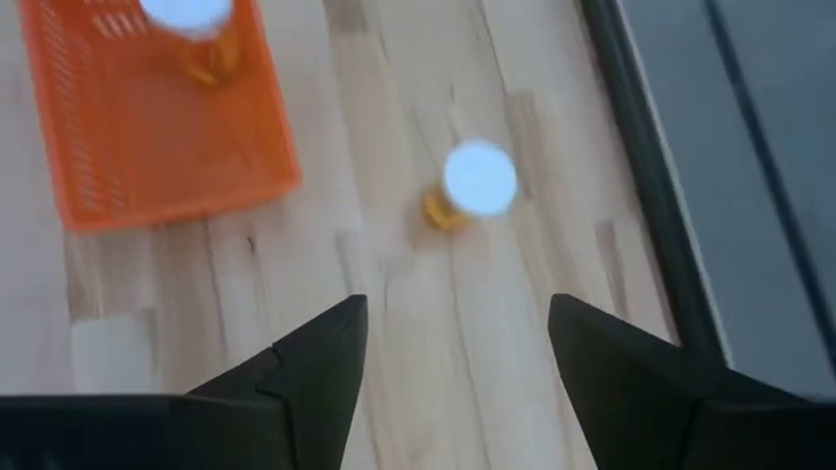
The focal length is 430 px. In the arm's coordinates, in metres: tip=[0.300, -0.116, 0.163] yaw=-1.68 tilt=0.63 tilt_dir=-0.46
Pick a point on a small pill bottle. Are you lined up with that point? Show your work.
Small pill bottle: pixel (192, 25)
Going straight down, the gripper lands at: (368, 324)
Error right in the image ≈ -0.107 m
Error up in the image ≈ 0.148 m
Image right, in the arm's axes = (cos(yaw), sin(yaw)) = (cos(-1.68), sin(-1.68)) = (-0.109, -0.994)
Image up, in the arm's axes = (-sin(yaw), cos(yaw)) = (0.994, -0.109)
Move = error right × image right + error up × image up = -0.107 × (-0.109, -0.994) + 0.148 × (0.994, -0.109) = (0.159, 0.090) m
Target = tip + move = (0.300, -0.116) + (0.159, 0.090) = (0.459, -0.026) m
Length of the move = √(0.159² + 0.090²) = 0.183 m
Lined up (within 0.02 m)? 0.183 ≥ 0.02, so no
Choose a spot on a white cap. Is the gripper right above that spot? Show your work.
White cap: pixel (480, 175)
Going straight down, the gripper lands at: (368, 324)
Error right in the image ≈ 0.051 m
Error up in the image ≈ 0.082 m
Image right, in the arm's axes = (cos(yaw), sin(yaw)) = (cos(-1.68), sin(-1.68)) = (-0.109, -0.994)
Image up, in the arm's axes = (-sin(yaw), cos(yaw)) = (0.994, -0.109)
Move = error right × image right + error up × image up = 0.051 × (-0.109, -0.994) + 0.082 × (0.994, -0.109) = (0.076, -0.060) m
Target = tip + move = (0.300, -0.116) + (0.076, -0.060) = (0.376, -0.176) m
Length of the move = √(0.076² + (-0.060)²) = 0.097 m
Lined up (within 0.02 m)? 0.097 ≥ 0.02, so no
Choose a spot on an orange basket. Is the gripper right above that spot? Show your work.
Orange basket: pixel (170, 149)
Going straight down, the gripper lands at: (368, 324)
Error right in the image ≈ -0.130 m
Error up in the image ≈ 0.106 m
Image right, in the arm's axes = (cos(yaw), sin(yaw)) = (cos(-1.68), sin(-1.68)) = (-0.109, -0.994)
Image up, in the arm's axes = (-sin(yaw), cos(yaw)) = (0.994, -0.109)
Move = error right × image right + error up × image up = -0.130 × (-0.109, -0.994) + 0.106 × (0.994, -0.109) = (0.120, 0.118) m
Target = tip + move = (0.300, -0.116) + (0.120, 0.118) = (0.420, 0.002) m
Length of the move = √(0.120² + 0.118²) = 0.168 m
Lined up (within 0.02 m)? 0.168 ≥ 0.02, so no
